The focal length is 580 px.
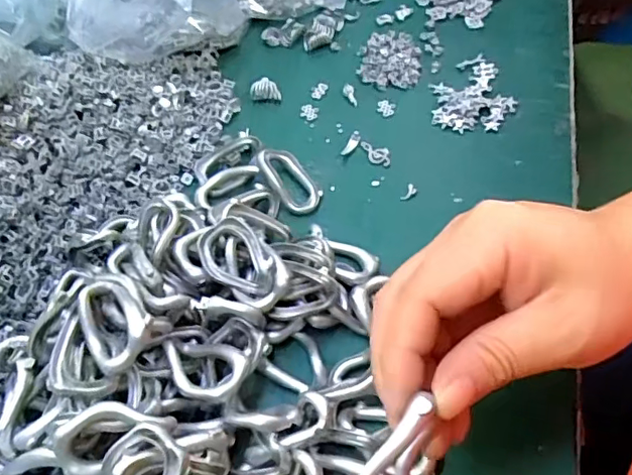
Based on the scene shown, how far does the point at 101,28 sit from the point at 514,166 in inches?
11.24

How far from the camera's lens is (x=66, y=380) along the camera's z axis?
9.52 inches

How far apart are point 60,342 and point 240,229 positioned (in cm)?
9.9

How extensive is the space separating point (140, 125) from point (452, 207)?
20.8cm

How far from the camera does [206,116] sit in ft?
1.288

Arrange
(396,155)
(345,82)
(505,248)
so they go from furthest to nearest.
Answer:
(345,82) > (396,155) > (505,248)

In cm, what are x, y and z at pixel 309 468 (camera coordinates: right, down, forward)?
(-0.3, 9.7, 24.3)

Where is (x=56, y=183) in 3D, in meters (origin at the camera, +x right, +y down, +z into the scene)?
(-0.158, -0.033, 0.352)

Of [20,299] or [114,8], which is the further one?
[114,8]

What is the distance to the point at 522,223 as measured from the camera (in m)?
0.199

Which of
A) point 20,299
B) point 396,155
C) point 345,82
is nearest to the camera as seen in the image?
point 20,299

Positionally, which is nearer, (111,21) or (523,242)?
(523,242)

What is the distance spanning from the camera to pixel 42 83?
0.371 metres

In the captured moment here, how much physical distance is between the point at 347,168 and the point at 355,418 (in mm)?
156

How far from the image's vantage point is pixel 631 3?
1.077 metres

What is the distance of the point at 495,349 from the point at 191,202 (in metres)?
0.214

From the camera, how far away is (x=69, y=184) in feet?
1.158

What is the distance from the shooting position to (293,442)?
0.817 feet

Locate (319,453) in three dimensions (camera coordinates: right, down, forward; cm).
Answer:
(0.1, 9.7, 25.9)

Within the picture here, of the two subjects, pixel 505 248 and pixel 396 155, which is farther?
pixel 396 155

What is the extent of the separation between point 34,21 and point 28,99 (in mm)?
61

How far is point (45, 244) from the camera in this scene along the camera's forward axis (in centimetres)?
33.2

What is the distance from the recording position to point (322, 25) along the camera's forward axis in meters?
0.419
